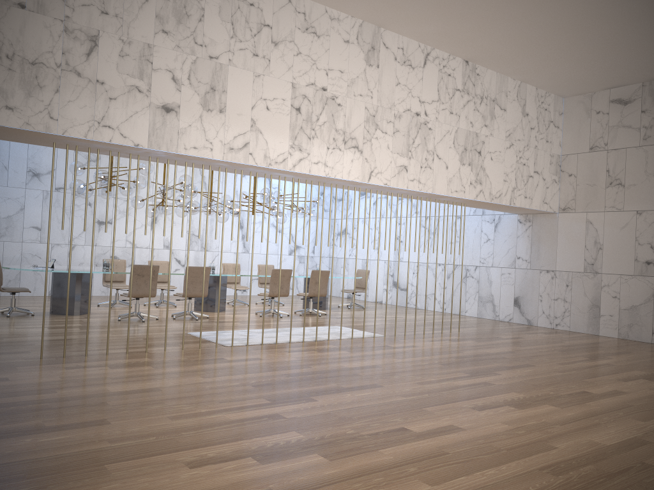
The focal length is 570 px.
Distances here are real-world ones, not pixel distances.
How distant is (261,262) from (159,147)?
1030 cm

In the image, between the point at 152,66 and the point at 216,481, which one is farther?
the point at 152,66

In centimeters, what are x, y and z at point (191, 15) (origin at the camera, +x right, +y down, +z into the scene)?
(-170, -287, 708)

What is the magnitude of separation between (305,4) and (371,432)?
623 cm

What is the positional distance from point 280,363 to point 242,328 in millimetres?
2976

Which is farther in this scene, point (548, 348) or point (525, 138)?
point (525, 138)

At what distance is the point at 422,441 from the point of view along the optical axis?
4.19 metres

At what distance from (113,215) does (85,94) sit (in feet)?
27.9

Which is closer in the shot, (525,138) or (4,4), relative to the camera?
(4,4)

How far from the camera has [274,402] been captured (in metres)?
5.06

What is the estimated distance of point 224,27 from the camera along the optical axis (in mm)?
7357

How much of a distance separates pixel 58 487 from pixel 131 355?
389 cm

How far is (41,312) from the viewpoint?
33.9 ft

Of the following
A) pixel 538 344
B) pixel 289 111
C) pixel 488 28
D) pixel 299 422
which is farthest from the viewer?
pixel 538 344

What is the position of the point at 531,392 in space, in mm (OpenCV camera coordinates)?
(2166, 1563, 6011)

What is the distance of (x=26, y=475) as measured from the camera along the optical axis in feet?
10.6

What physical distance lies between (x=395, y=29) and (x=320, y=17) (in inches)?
55.8

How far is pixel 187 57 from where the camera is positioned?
7.06m

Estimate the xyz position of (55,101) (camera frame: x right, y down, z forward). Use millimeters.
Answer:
(-2948, -1566, 6158)

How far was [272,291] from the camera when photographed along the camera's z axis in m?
11.6

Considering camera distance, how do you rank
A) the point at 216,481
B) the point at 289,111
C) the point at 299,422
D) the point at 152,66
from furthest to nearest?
the point at 289,111
the point at 152,66
the point at 299,422
the point at 216,481

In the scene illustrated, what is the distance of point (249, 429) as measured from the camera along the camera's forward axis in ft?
14.0

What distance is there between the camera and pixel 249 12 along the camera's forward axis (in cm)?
758
